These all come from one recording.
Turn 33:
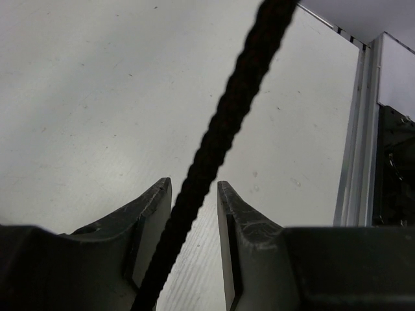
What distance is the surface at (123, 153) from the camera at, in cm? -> 23.1
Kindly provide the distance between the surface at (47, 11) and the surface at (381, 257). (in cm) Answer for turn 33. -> 33.3
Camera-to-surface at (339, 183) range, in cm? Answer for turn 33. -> 30.7
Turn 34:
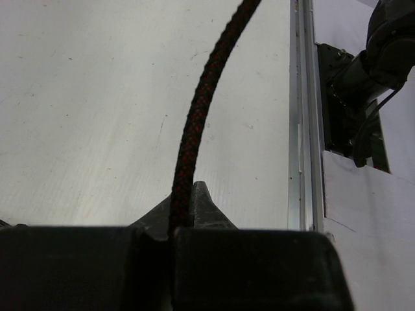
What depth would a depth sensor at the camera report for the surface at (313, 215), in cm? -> 28.7
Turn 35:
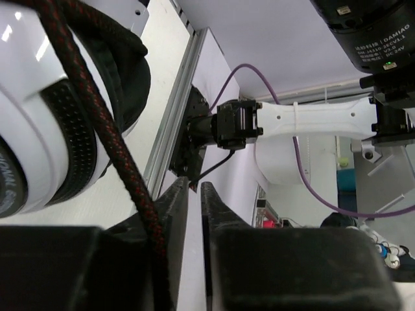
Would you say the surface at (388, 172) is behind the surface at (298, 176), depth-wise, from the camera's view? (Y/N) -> N.
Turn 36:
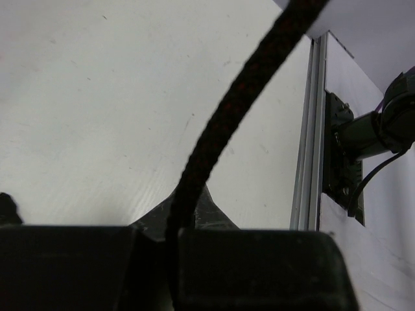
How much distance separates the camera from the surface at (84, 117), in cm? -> 19.3
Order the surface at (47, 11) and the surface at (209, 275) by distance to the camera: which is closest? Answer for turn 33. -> surface at (209, 275)
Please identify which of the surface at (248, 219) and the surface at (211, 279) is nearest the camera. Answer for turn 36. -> surface at (211, 279)
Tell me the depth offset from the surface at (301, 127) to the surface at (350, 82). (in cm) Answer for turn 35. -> 26.6
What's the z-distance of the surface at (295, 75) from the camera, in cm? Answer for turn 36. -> 40.4
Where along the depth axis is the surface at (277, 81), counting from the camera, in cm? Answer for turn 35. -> 75.4
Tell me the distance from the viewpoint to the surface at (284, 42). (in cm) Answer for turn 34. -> 40.1
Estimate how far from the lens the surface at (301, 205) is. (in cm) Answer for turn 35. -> 225.7
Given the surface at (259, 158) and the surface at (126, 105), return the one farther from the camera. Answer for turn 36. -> surface at (259, 158)
